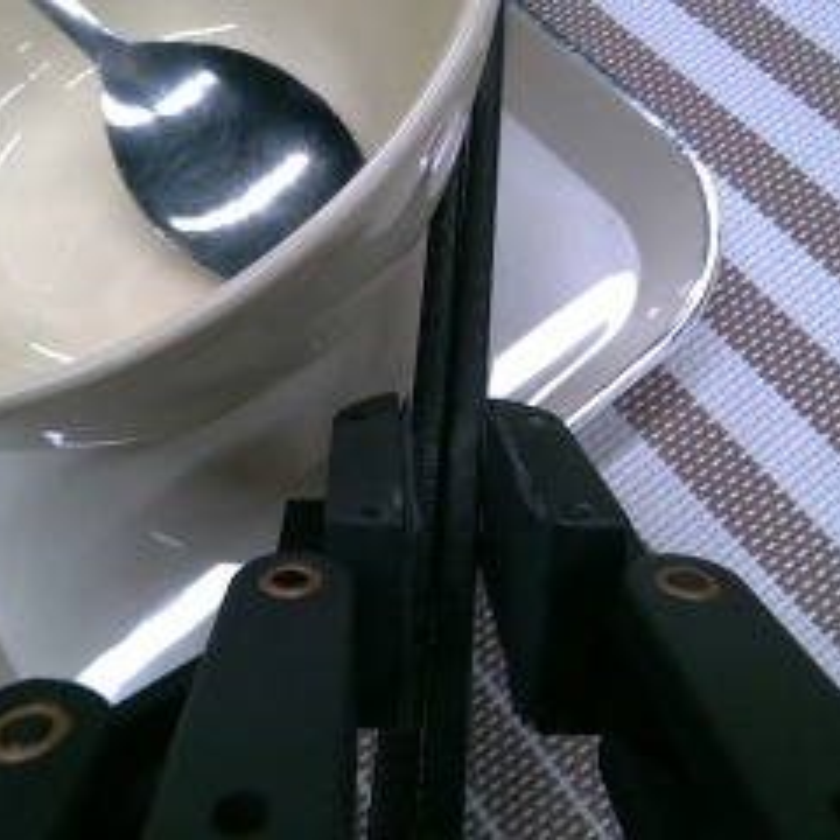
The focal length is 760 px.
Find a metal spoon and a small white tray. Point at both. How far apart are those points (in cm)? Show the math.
Metal spoon: pixel (236, 155), depth: about 12.2 cm
Small white tray: pixel (43, 561), depth: about 13.7 cm
Offset across the image: about 7.8 cm
Depth offset = 13.7 - 12.2 = 1.5 cm
Total distance = sqrt(offset across the image^2 + depth offset^2) = sqrt(7.8^2 + 1.5^2) = 7.9 cm
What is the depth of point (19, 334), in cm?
13.7
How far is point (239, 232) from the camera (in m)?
0.123
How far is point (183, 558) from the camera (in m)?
0.133
